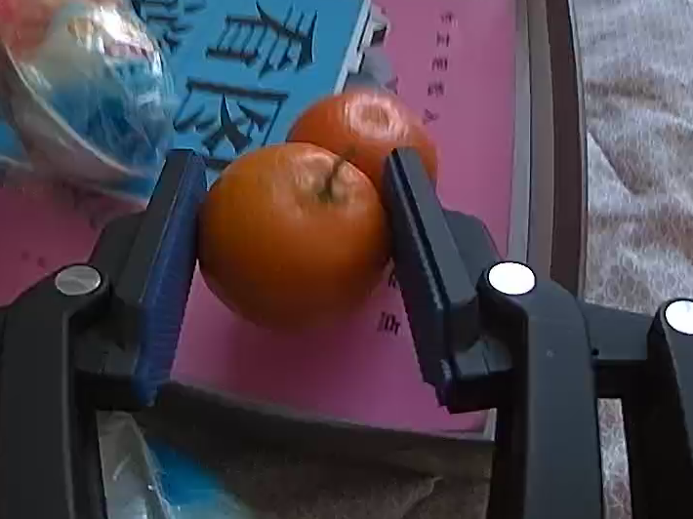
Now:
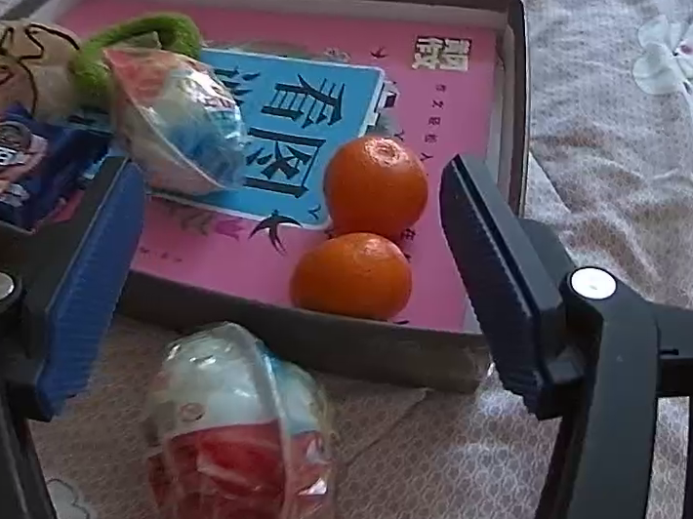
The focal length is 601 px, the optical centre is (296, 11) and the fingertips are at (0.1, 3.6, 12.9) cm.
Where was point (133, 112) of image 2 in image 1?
[11, 71]
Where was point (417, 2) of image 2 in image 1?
out of view
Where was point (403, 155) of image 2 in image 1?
[396, 122]
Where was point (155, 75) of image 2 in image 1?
[41, 15]
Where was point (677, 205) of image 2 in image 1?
out of view
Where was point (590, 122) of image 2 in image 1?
[644, 63]
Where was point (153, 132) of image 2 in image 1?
[33, 98]
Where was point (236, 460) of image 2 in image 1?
out of view
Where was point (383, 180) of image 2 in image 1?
[362, 163]
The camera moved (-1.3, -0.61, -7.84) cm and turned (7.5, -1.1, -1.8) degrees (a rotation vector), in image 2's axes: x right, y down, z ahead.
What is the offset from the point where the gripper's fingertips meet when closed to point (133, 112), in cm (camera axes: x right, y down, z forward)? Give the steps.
Match in image 1: (11, 71)
Lens distortion: too large to triangulate
Depth by eye ≈ 23.0 cm
Right of the camera ≈ -6.5 cm
Down from the camera ≈ 4.0 cm
From the fingertips = (right, down, depth) − fingertips = (-6.5, 4.0, 23.0) − (0.1, 3.6, 12.9) = (-6.6, 0.4, 10.1) cm
Is that point where the fingertips would close? no
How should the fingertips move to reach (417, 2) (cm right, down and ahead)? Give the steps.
Match in image 1: out of view, so can't triangulate
Depth by eye ≈ 35.1 cm
Right of the camera = (x − centre x) × depth ÷ focal length = (417 − 296) × 35.1 ÷ 601 = 7.1 cm
Down from the camera = (y − centre y) × depth ÷ focal length = (2 − 11) × 35.1 ÷ 601 = -0.5 cm
From the fingertips = (right, down, depth) − fingertips = (7.1, -0.5, 35.1) − (0.1, 3.6, 12.9) = (7.0, -4.1, 22.2) cm
Is that point where the fingertips would close? no
